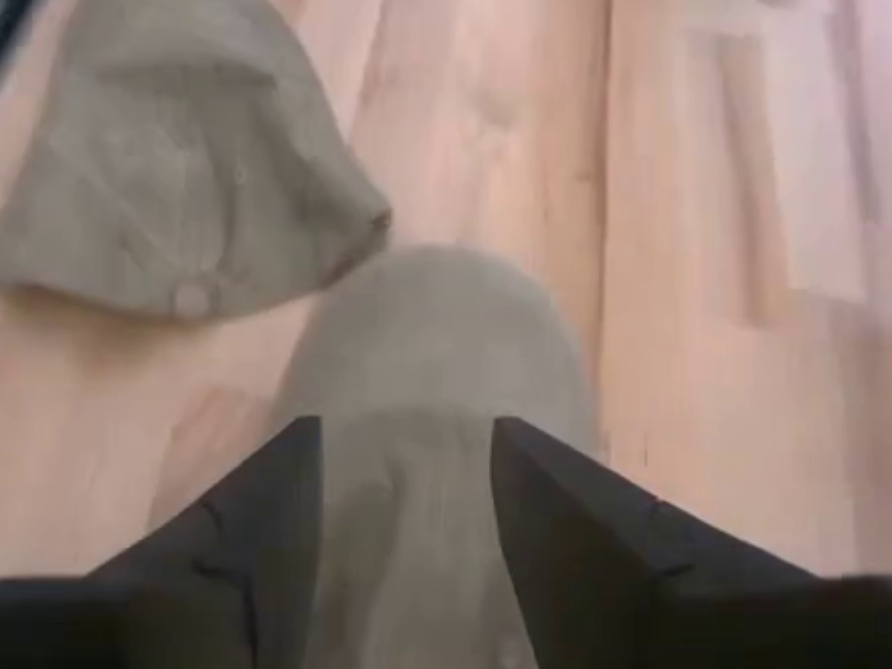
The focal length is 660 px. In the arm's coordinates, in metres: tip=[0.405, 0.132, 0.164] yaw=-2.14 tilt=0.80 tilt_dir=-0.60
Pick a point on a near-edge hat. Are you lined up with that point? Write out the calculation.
Near-edge hat: at (185, 148)
Spot straight below the gripper: (372, 544)
Gap right in the picture ≈ -0.084 m
Gap up in the picture ≈ 0.176 m
Picture right, in the arm's axes = (cos(yaw), sin(yaw)) = (cos(-2.14), sin(-2.14)) = (-0.539, -0.842)
Picture up, in the arm's axes = (-sin(yaw), cos(yaw)) = (0.842, -0.539)
Move = gap right × picture right + gap up × picture up = -0.084 × (-0.539, -0.842) + 0.176 × (0.842, -0.539) = (0.193, -0.024) m
Target = tip + move = (0.405, 0.132) + (0.193, -0.024) = (0.598, 0.108) m
Length of the move = √(0.193² + (-0.024)²) = 0.194 m
Lined up (within 0.02 m)? 0.194 ≥ 0.02, so no
